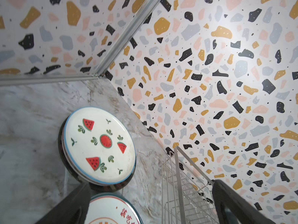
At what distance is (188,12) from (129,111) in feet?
1.48

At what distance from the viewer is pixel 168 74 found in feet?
1.92

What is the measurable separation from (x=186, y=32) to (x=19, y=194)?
25.37 inches

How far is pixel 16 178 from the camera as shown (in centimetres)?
20.2

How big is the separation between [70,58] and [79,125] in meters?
0.27

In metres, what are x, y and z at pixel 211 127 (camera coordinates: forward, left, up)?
(0.598, -0.304, -0.074)

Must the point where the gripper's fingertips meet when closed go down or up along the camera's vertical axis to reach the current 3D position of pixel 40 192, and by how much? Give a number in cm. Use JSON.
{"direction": "down", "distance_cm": 7.4}

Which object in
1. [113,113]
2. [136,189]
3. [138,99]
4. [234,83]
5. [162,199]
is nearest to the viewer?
[136,189]

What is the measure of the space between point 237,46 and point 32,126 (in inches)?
27.06

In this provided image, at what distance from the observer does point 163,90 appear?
608 millimetres

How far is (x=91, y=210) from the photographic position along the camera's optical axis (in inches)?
8.74

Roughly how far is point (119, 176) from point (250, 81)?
596 mm

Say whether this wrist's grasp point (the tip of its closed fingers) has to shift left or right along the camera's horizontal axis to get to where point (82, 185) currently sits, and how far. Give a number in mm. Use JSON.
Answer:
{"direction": "left", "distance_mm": 48}

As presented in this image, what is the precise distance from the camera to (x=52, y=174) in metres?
0.24

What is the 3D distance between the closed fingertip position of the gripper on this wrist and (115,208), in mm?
224

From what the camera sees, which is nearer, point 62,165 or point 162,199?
point 62,165

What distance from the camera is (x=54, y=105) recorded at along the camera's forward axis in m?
0.33

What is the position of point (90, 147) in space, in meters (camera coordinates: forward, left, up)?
(0.295, 0.139, -0.079)

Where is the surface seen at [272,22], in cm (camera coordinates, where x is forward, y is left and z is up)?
(45.6, -44.0, 29.9)

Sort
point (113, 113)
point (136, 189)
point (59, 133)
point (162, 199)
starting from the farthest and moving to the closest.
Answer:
point (113, 113) → point (162, 199) → point (136, 189) → point (59, 133)

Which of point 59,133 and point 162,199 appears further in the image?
point 162,199

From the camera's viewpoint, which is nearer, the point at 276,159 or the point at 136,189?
the point at 136,189

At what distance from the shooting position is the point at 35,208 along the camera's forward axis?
196 mm

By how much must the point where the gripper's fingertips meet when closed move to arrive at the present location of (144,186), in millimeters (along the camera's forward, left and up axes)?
(302, 16, -170)

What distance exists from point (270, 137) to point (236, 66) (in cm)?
33.5

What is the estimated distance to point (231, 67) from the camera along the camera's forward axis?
517 mm

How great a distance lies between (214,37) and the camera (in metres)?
0.51
